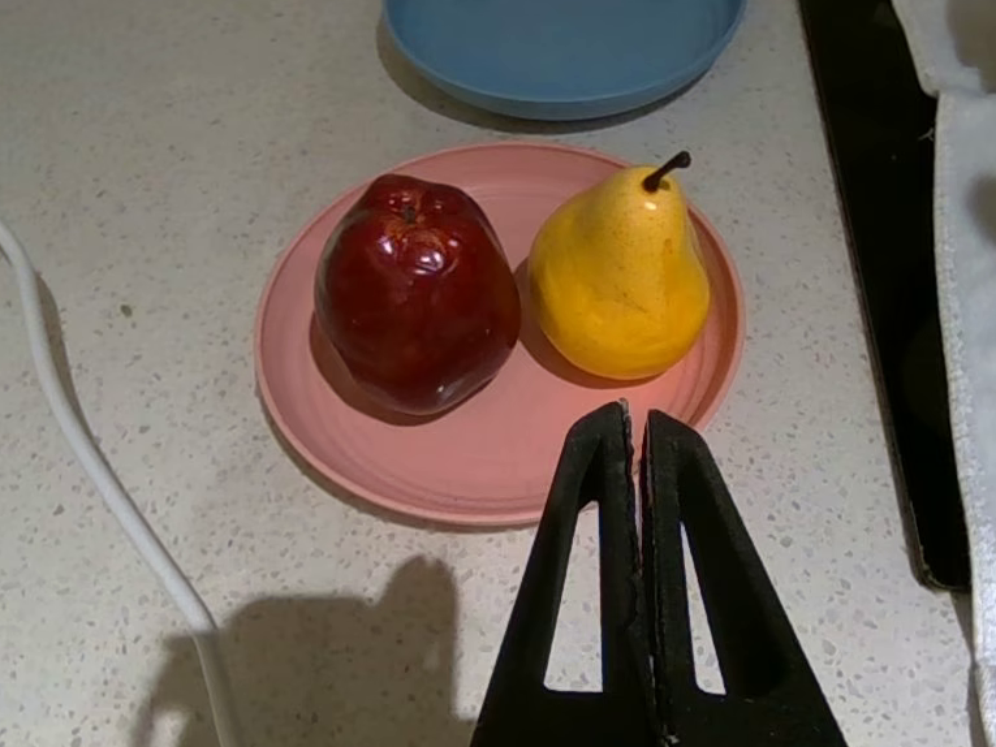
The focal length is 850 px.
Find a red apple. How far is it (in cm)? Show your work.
Position in the image: (415, 286)
Edge pixels: (355, 203), (481, 387)
Span in pixels = √((481 − 355)² + (387 − 203)²) = 223 px
True span ≈ 7.7 cm
Distance = focal length × true span ÷ span in pixels = 850 × 7.7 ÷ 223 = 29.3 cm
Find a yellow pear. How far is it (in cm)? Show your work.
Position in the image: (619, 277)
Edge pixels: (603, 180), (634, 380)
Span in pixels = √((634 − 603)² + (380 − 180)²) = 202 px
True span ≈ 7.5 cm
Distance = focal length × true span ÷ span in pixels = 850 × 7.5 ÷ 202 = 31.6 cm
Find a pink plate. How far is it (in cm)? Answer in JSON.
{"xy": [456, 469], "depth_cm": 32.9}
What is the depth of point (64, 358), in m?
0.366
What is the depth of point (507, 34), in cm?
46.0
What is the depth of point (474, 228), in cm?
29.5
